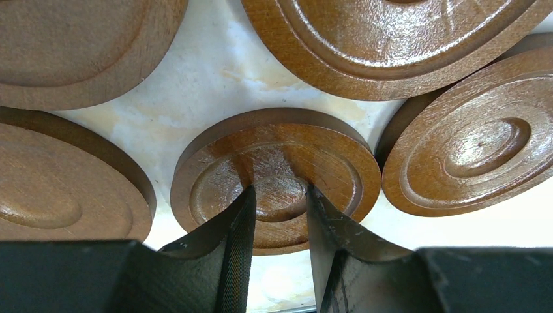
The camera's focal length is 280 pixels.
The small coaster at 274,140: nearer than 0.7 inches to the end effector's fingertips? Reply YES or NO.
NO
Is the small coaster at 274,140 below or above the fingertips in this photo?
above
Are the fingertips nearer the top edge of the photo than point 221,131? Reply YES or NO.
NO
